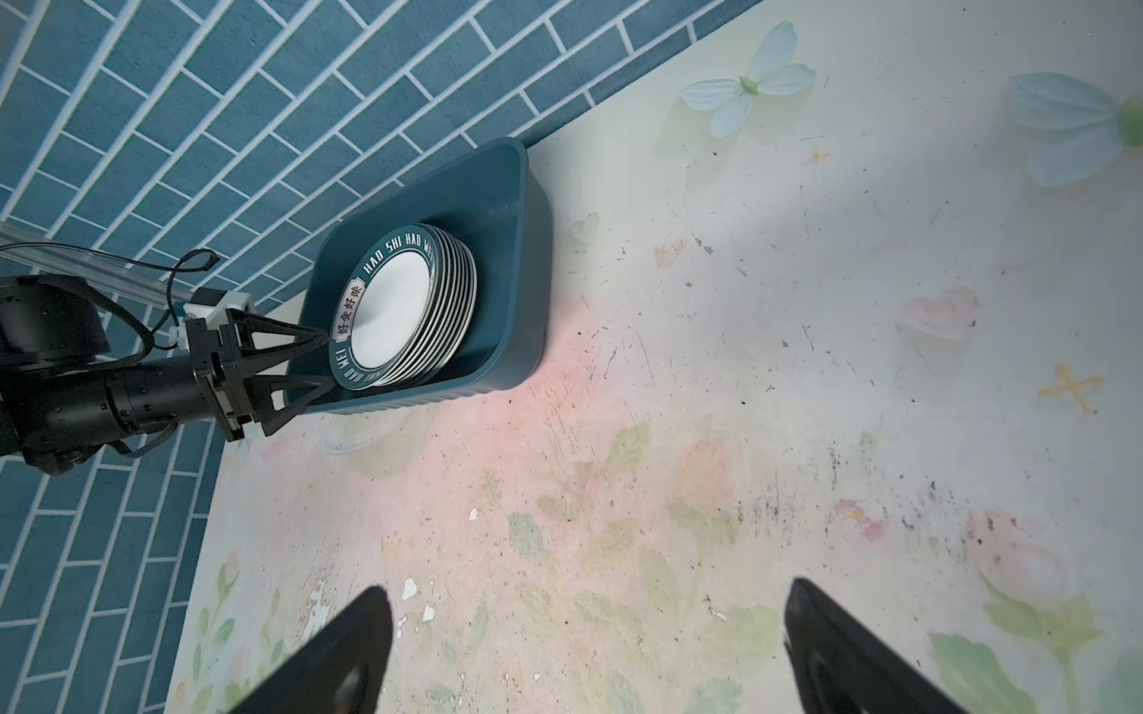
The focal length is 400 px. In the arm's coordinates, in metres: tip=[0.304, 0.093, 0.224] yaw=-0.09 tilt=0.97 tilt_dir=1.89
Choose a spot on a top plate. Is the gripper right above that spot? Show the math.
Top plate: pixel (390, 310)
Going straight down, the gripper lands at: (739, 568)
Offset right in the picture ≈ -0.327 m
Offset up in the picture ≈ 0.245 m
Picture right, in the arm's axes = (cos(yaw), sin(yaw)) = (cos(-0.09), sin(-0.09)) = (0.996, -0.090)
Picture up, in the arm's axes = (-sin(yaw), cos(yaw)) = (0.090, 0.996)
Move = offset right × picture right + offset up × picture up = -0.327 × (0.996, -0.090) + 0.245 × (0.090, 0.996) = (-0.304, 0.273) m
New position = tip + move = (0.304, 0.093) + (-0.304, 0.273) = (0.000, 0.366) m
Distance to move = √((-0.304)² + 0.273²) = 0.409 m
Lined up (within 0.02 m)? 0.409 ≥ 0.02, so no
